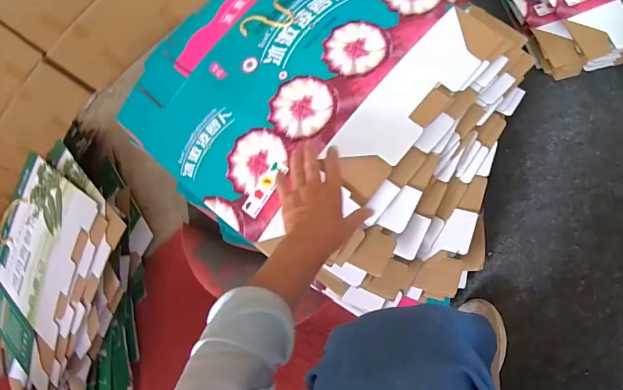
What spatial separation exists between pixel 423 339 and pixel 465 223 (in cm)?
40.6

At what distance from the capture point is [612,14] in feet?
1.849

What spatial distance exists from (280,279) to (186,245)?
18.03 inches

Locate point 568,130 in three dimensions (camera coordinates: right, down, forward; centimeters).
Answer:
(45.5, -13.6, 64.6)

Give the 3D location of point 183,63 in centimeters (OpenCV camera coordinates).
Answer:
(-21.6, -21.1, 62.2)

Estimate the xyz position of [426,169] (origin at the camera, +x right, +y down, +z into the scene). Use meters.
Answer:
(0.161, -0.037, 0.571)

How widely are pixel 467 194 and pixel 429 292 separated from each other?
163 mm

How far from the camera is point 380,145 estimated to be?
1.769 feet

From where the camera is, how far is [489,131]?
0.606 m

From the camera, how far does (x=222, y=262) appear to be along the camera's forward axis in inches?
29.87

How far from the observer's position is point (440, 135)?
1.852 feet

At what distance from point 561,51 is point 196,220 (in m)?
0.829

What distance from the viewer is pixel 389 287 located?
574mm

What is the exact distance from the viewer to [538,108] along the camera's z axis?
26.72 inches

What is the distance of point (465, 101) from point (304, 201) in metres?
0.286

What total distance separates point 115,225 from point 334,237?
533 mm

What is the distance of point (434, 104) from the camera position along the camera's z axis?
0.549m

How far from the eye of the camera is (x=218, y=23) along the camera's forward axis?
62.6 centimetres
